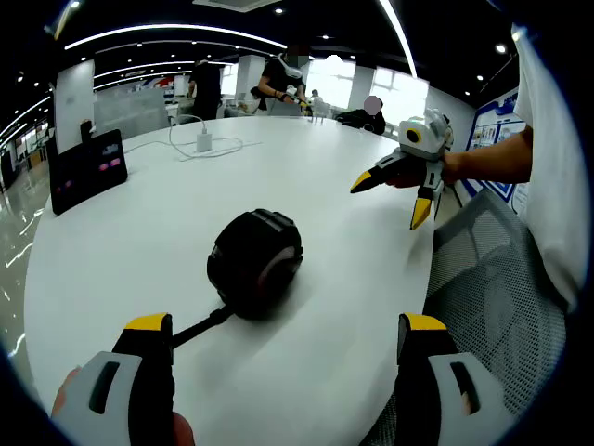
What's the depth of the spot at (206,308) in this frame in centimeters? 16.7 cm
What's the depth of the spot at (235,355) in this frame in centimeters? 13.6 cm
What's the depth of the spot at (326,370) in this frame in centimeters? 13.8 cm
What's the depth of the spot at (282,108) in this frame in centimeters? 147.4 cm
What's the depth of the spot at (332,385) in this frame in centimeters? 12.7 cm
